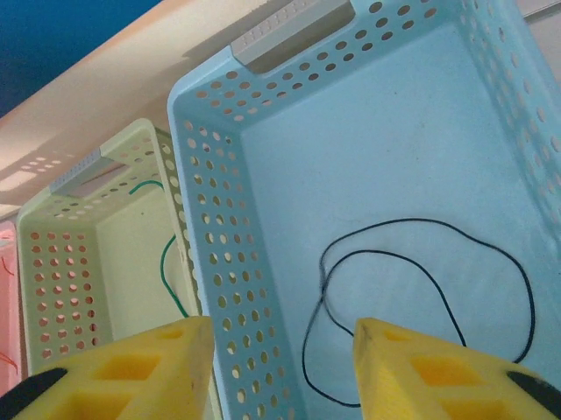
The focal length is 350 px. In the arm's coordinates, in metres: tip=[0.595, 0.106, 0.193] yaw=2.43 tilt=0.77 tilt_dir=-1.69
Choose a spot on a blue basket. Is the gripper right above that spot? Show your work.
Blue basket: pixel (419, 111)
Going straight down, the gripper lands at: (396, 289)
Error right in the picture ≈ 0.022 m
Error up in the picture ≈ 0.125 m
Picture right, in the arm's axes = (cos(yaw), sin(yaw)) = (cos(2.43), sin(2.43)) = (-0.757, 0.653)
Picture up, in the arm's axes = (-sin(yaw), cos(yaw)) = (-0.653, -0.757)
Move = error right × picture right + error up × picture up = 0.022 × (-0.757, 0.653) + 0.125 × (-0.653, -0.757) = (-0.098, -0.080) m
Goal = tip + move = (0.595, 0.106) + (-0.098, -0.080) = (0.497, 0.026) m
Length of the move = √((-0.098)² + (-0.080)²) = 0.127 m
Lined up (within 0.02 m)? 0.127 ≥ 0.02, so no
